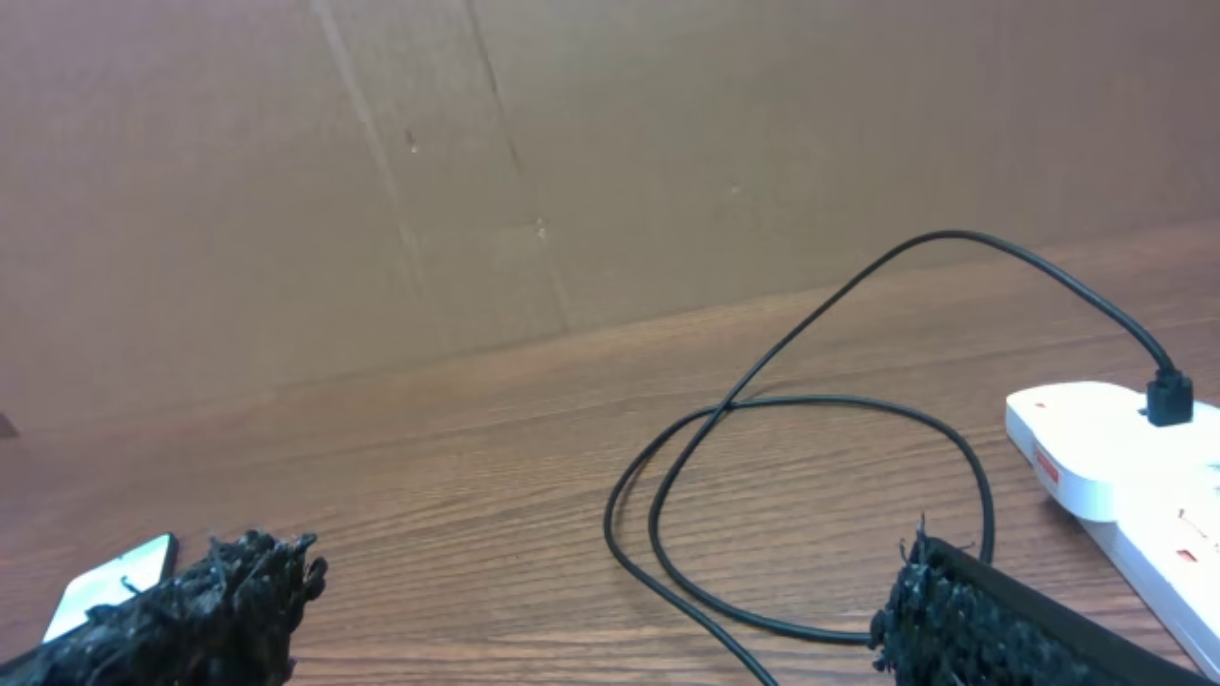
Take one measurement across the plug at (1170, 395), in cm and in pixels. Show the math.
Real size ≈ 2.3 cm
Edge pixels: (1170, 370), (1170, 423)
Size in the image = 423 - 370 = 53 px
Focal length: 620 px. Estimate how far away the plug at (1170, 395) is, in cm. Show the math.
Depth = focal length × real size / size in the image = 620 × 2.3 / 53 = 26.9 cm
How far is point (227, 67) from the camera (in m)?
0.593
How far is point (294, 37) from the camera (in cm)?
57.3
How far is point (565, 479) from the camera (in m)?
0.439
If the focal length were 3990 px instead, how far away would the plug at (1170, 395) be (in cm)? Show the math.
Depth = focal length × real size / size in the image = 3990 × 2.3 / 53 = 173.2 cm
